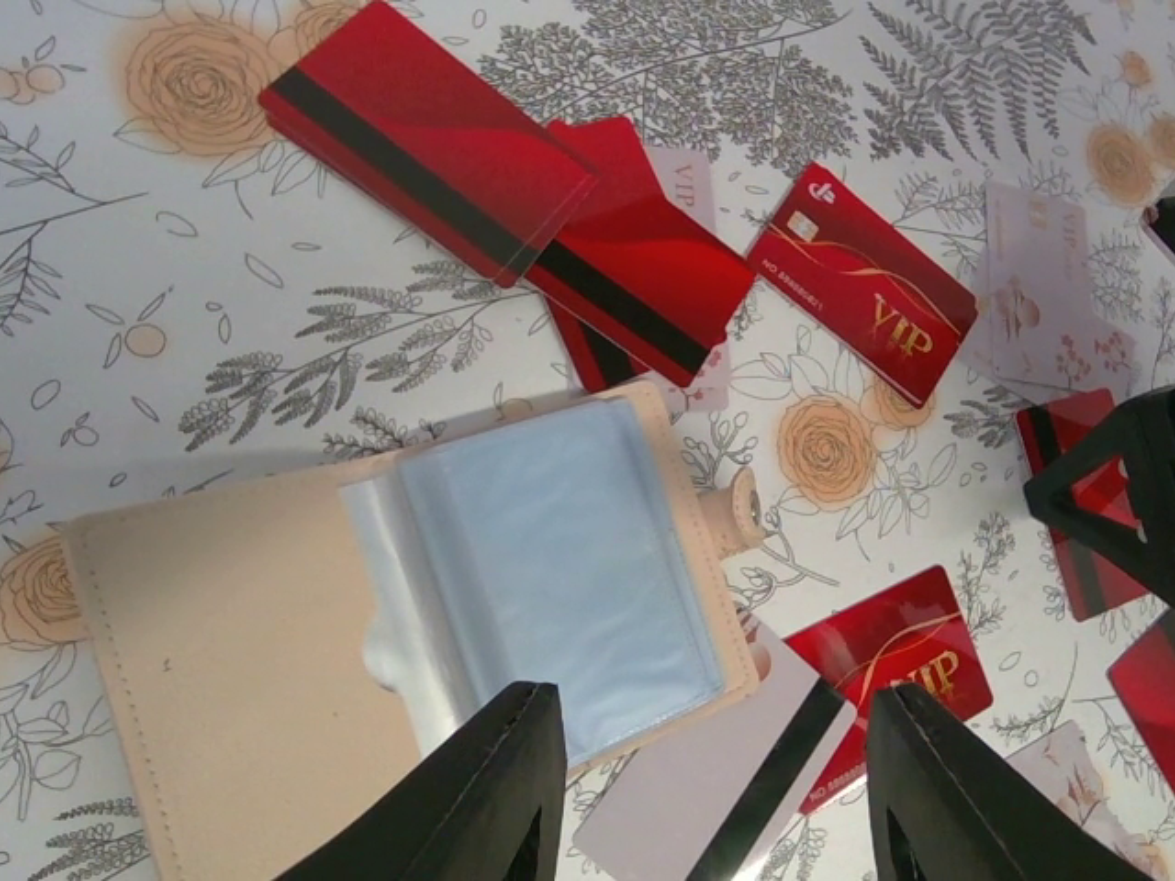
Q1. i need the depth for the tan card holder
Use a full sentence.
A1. The estimated depth of the tan card holder from the camera is 18.4 centimeters.

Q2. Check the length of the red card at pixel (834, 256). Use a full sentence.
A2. In the real world, the longest dimension of the red card at pixel (834, 256) is about 8.7 centimeters.

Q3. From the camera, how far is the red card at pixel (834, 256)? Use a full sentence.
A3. The red card at pixel (834, 256) is at a depth of 29.4 centimeters.

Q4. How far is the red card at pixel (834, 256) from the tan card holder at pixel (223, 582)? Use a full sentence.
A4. distance from the red card at pixel (834, 256) to the tan card holder at pixel (223, 582) is roughly 21.9 centimeters

